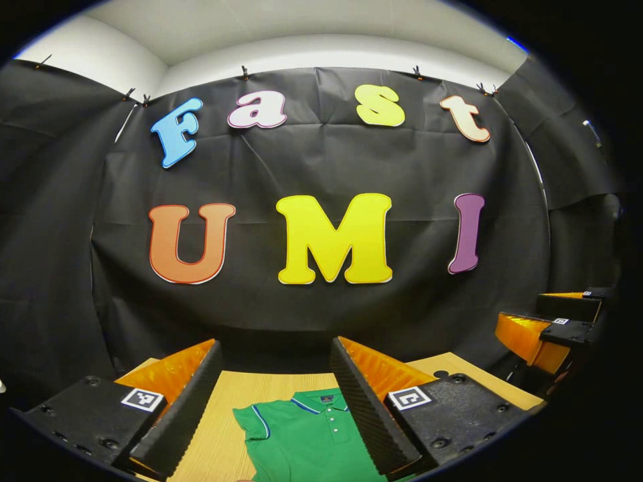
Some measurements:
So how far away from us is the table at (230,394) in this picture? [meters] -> 0.358
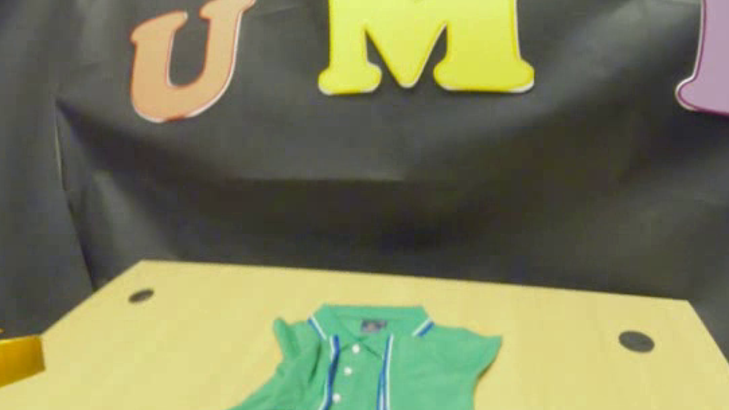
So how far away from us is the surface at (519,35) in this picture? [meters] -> 0.573
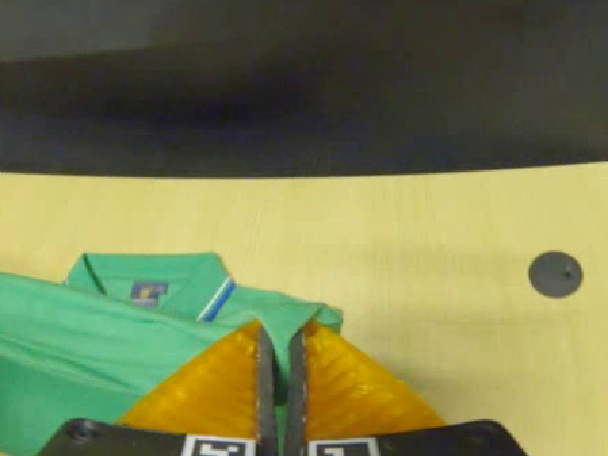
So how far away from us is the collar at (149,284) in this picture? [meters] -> 0.392
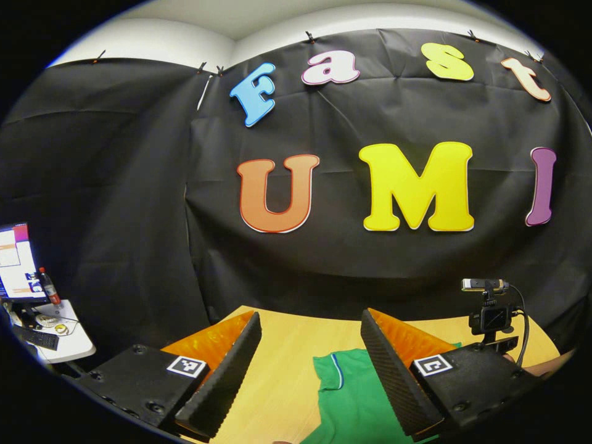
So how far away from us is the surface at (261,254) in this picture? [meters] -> 0.639
